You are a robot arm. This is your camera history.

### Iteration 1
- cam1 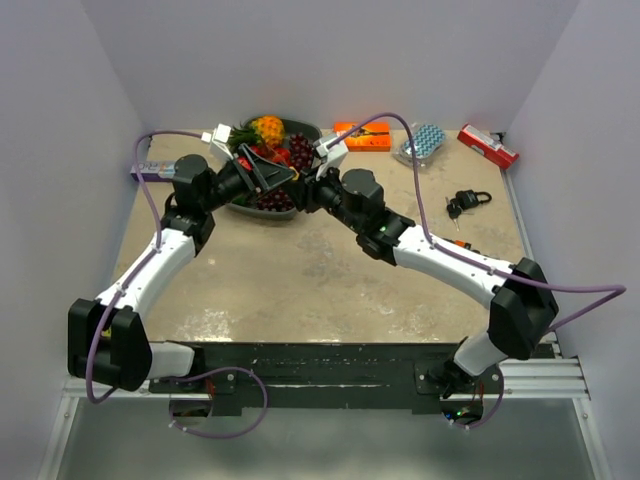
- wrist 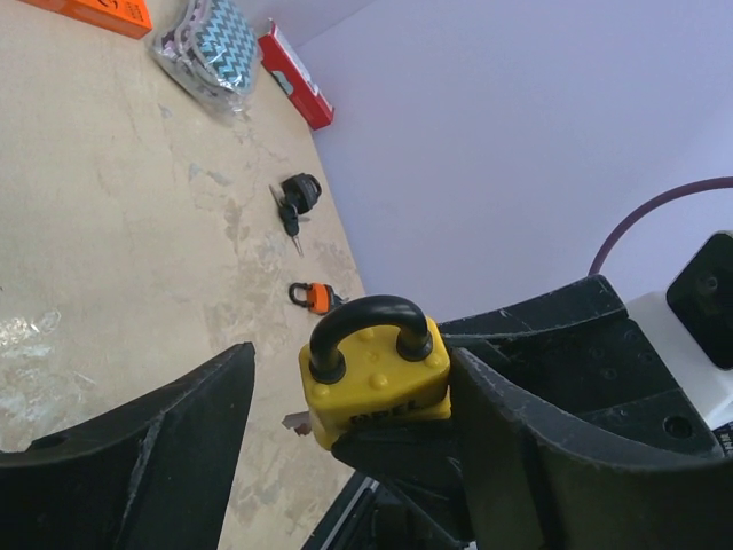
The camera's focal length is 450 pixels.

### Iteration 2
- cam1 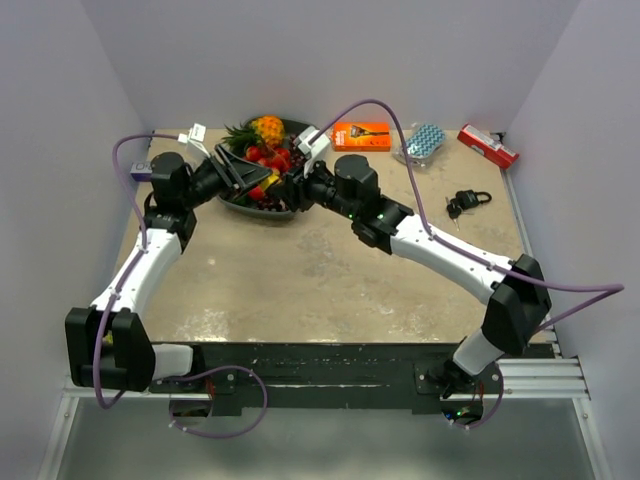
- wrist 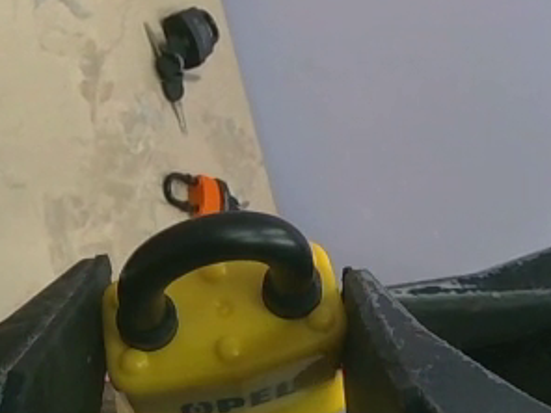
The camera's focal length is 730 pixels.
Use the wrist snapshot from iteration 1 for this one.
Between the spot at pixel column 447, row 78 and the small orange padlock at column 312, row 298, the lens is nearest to the small orange padlock at column 312, row 298.
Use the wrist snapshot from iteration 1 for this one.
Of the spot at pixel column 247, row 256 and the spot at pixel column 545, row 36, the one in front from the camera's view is the spot at pixel column 247, row 256.
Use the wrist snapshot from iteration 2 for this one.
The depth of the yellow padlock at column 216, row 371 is 5.2 in.
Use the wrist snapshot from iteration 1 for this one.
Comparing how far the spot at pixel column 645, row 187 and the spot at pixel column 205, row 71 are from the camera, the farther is the spot at pixel column 645, row 187.
